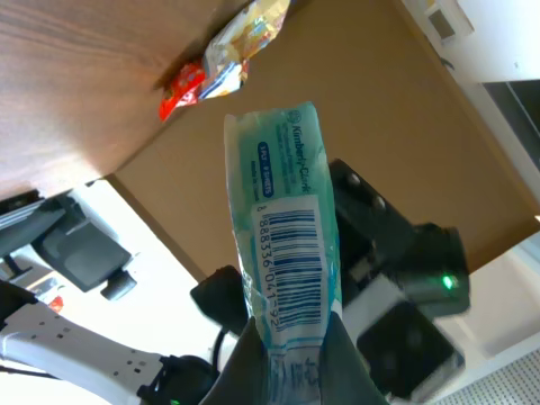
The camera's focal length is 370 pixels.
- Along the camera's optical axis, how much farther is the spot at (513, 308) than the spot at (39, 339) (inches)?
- about 34.3 inches
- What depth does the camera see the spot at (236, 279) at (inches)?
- about 8.2 inches
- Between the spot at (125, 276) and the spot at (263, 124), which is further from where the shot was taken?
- the spot at (125, 276)
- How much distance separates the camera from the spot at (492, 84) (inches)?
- about 25.9 inches
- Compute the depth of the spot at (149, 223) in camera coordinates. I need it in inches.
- about 39.5 inches
